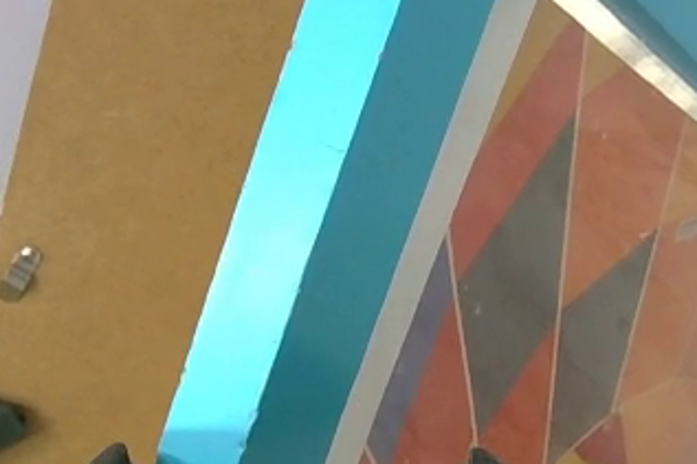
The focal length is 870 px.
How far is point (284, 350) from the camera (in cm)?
12.3
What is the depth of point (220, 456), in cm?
12.5
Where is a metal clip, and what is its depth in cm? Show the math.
Location: (27, 260)
Edges: (7, 299), (34, 246)
Size in the image = √((34 - 7)² + (299 - 246)²) = 59 px
Physical size ≈ 2.1 cm
Depth = focal length × physical size / size in the image = 870 × 2.1 / 59 = 31.0 cm
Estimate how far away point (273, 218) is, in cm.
12.6
